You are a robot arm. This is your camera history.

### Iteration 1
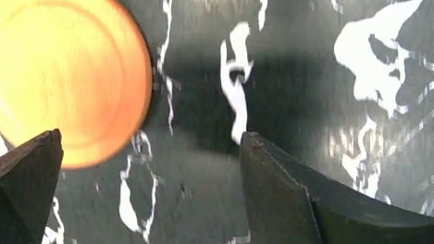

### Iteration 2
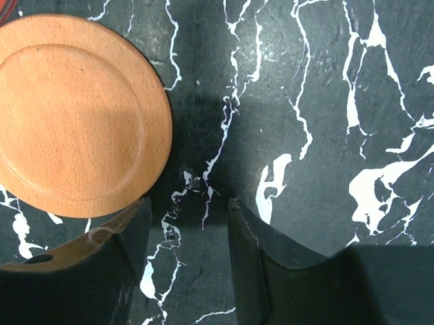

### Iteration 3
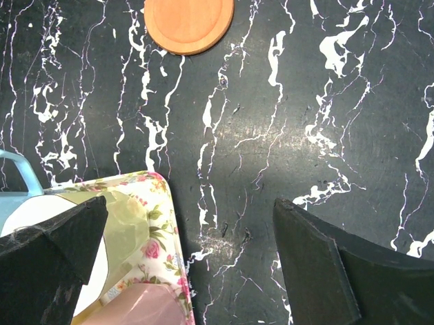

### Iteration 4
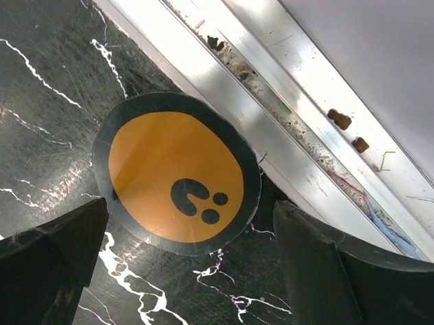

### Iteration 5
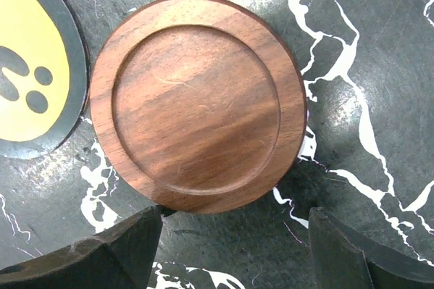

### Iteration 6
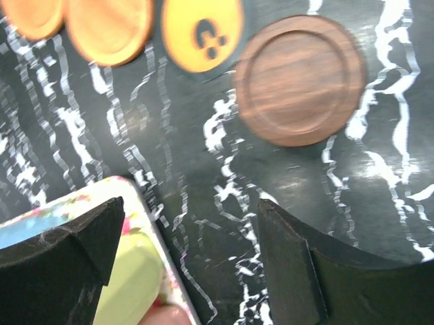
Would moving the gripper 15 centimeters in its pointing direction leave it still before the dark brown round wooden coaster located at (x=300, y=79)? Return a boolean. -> False
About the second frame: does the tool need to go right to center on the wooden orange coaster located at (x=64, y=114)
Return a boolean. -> False
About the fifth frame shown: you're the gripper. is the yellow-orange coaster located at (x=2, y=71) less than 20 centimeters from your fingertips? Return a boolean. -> True
